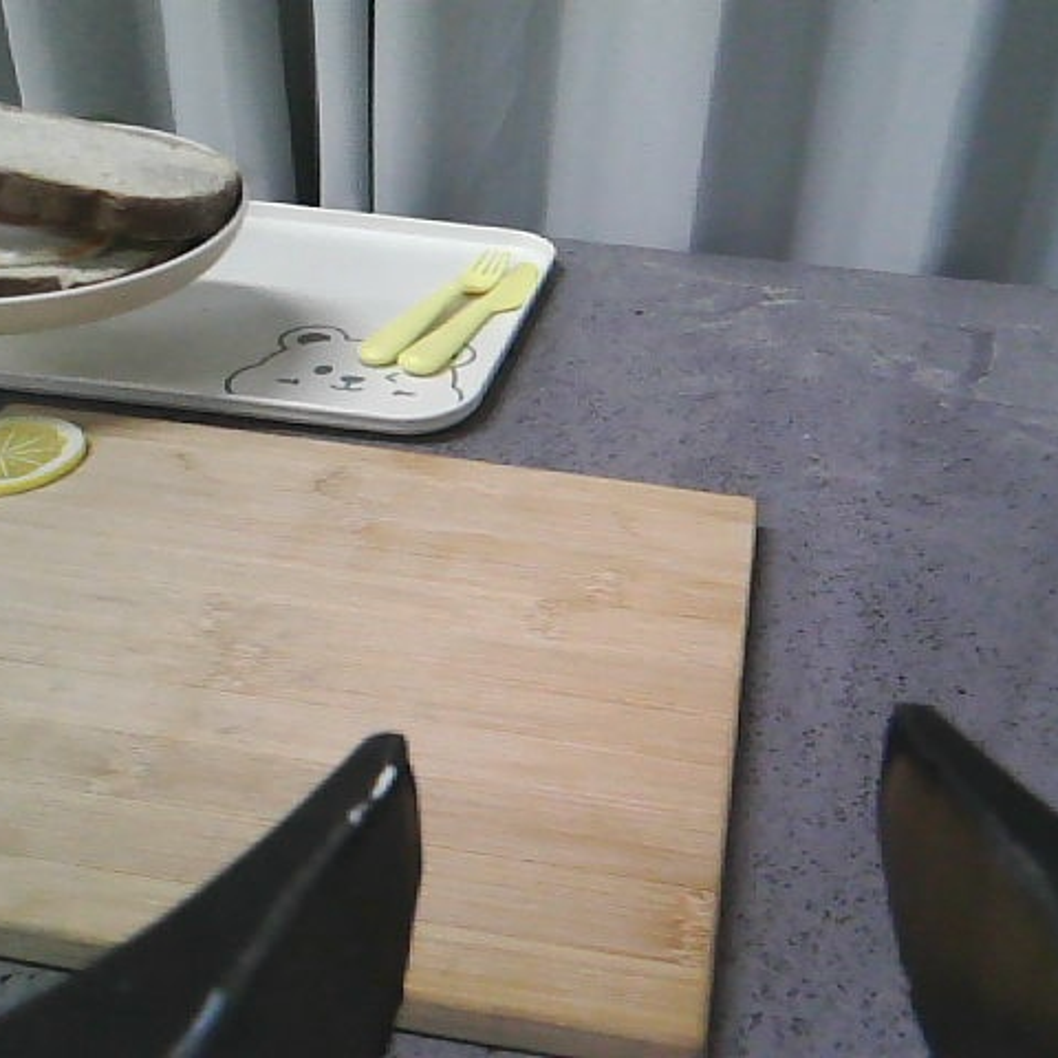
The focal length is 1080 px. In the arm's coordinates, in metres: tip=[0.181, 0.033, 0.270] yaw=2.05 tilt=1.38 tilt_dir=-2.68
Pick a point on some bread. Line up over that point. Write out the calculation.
Bread: pixel (102, 199)
Where the gripper would land: below the image
Gap right in the image ≈ -0.218 m
Gap up in the image ≈ 0.363 m
Image right, in the arm's axes = (cos(yaw), sin(yaw)) = (cos(2.05), sin(2.05)) = (-0.461, 0.887)
Image up, in the arm's axes = (-sin(yaw), cos(yaw)) = (-0.887, -0.461)
Move = gap right * image right + gap up * image up = -0.218 * (-0.461, 0.887) + 0.363 * (-0.887, -0.461) = (-0.221, -0.361) m
Goal = tip + move = (0.181, 0.033) + (-0.221, -0.361) = (-0.040, -0.328) m
Length of the move = sqrt((-0.221)^2 + (-0.361)^2) = 0.423 m
Lined up already (within 0.02 m)? 0.423 >= 0.02, so no
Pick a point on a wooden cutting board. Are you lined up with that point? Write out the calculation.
Wooden cutting board: pixel (181, 627)
Where the gripper would land: below the image
Gap right in the image ≈ -0.148 m
Gap up in the image ≈ 0.201 m
Image right, in the arm's axes = (cos(yaw), sin(yaw)) = (cos(2.05), sin(2.05)) = (-0.461, 0.887)
Image up, in the arm's axes = (-sin(yaw), cos(yaw)) = (-0.887, -0.461)
Move = gap right * image right + gap up * image up = -0.148 * (-0.461, 0.887) + 0.201 * (-0.887, -0.461) = (-0.110, -0.224) m
Goal = tip + move = (0.181, 0.033) + (-0.110, -0.224) = (0.071, -0.191) m
Length of the move = sqrt((-0.110)^2 + (-0.224)^2) = 0.250 m
Lined up (within 0.02 m)? 0.250 >= 0.02, so no
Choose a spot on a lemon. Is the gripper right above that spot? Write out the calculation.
Lemon: pixel (14, 452)
Where the gripper would land: below the image
Gap right in the image ≈ -0.245 m
Gap up in the image ≈ 0.296 m
Image right, in the arm's axes = (cos(yaw), sin(yaw)) = (cos(2.05), sin(2.05)) = (-0.461, 0.887)
Image up, in the arm's axes = (-sin(yaw), cos(yaw)) = (-0.887, -0.461)
Move = gap right * image right + gap up * image up = -0.245 * (-0.461, 0.887) + 0.296 * (-0.887, -0.461) = (-0.150, -0.354) m
Goal = tip + move = (0.181, 0.033) + (-0.150, -0.354) = (0.031, -0.321) m
Length of the move = sqrt((-0.150)^2 + (-0.354)^2) = 0.384 m
Lined up (within 0.02 m)? 0.384 >= 0.02, so no
